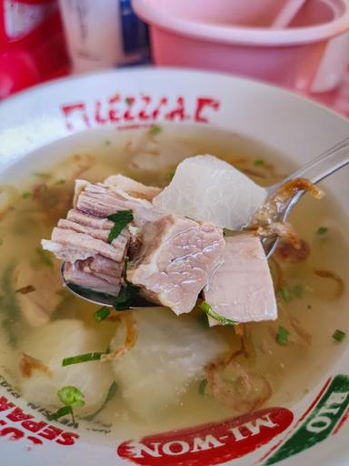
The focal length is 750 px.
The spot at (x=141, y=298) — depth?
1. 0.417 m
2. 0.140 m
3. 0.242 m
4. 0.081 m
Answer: 3
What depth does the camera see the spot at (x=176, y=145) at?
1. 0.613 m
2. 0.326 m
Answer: 2
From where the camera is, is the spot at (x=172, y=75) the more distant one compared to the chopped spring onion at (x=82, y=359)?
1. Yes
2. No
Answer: 1
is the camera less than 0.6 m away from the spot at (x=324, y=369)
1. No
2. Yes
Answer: 2
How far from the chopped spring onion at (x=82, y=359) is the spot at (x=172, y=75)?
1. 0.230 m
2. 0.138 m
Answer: 2
